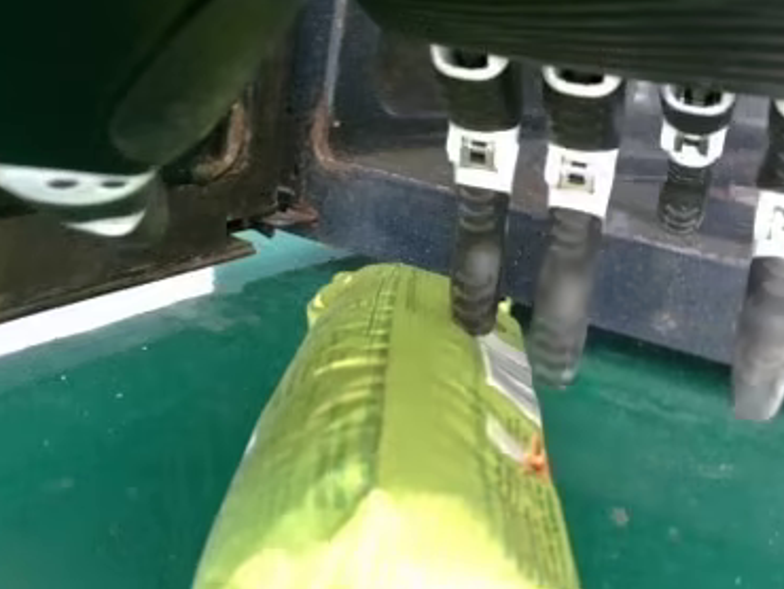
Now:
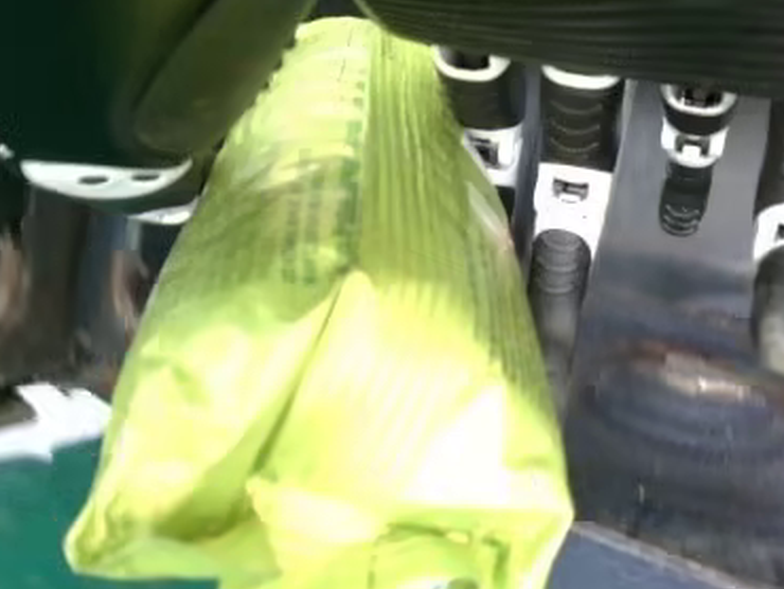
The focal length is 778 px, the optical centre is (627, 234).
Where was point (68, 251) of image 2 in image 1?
[278, 111]
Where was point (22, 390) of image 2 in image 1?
[240, 228]
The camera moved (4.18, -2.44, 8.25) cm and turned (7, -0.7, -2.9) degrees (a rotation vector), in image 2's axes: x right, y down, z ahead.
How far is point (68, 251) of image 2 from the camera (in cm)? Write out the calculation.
In image 1: (278, 111)
Lens distortion: too large to triangulate
Depth by eye ≈ 19.7 cm
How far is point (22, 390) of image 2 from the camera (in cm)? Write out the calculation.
In image 1: (240, 228)
Lens distortion: too large to triangulate
Depth by eye ≈ 18.8 cm
